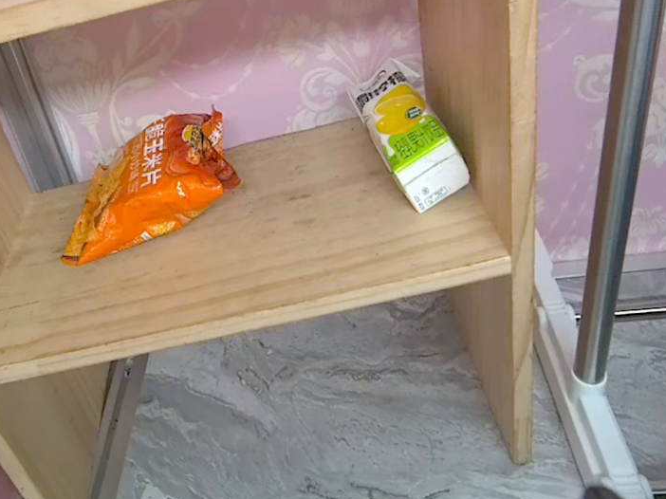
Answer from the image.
If you measured the orange snack bag with a tape, what would you get along its longest side, in centimeters? Round it. Tell me briefly.
=> About 14 centimeters, I think.
